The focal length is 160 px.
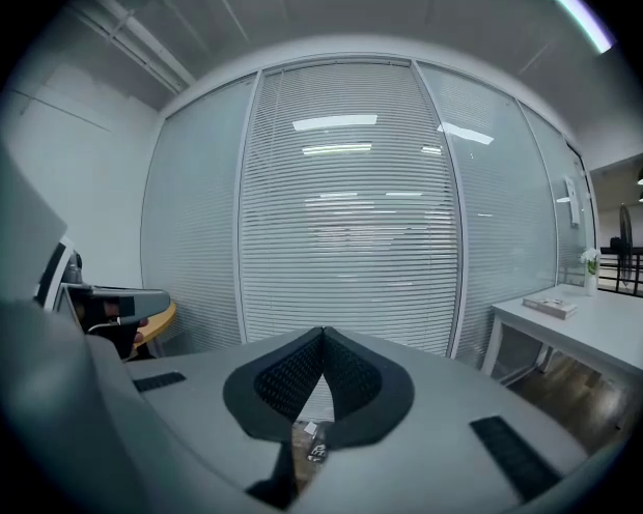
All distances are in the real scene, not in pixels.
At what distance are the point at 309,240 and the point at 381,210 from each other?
0.30m

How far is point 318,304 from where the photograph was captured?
620 mm

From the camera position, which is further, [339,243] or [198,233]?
[198,233]

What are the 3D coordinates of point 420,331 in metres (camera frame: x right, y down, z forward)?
(0.417, 0.316, 0.557)

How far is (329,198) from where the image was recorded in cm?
59.4

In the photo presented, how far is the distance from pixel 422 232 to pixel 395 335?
43.5 cm

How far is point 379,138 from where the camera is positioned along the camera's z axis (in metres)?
0.55

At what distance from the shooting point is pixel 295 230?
2.044ft

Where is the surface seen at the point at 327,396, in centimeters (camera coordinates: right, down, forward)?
(2.2, 68.0, 61.3)

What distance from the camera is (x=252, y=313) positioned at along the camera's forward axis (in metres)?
0.67

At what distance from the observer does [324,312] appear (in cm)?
61.7

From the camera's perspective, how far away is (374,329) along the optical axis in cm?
58.8

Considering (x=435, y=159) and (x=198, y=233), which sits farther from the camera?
(x=198, y=233)

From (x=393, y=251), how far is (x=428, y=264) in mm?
159

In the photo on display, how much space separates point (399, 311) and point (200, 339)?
3.530 feet

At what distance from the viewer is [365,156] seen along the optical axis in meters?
0.56

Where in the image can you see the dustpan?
(310,443)

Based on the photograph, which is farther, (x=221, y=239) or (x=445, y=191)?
(x=221, y=239)
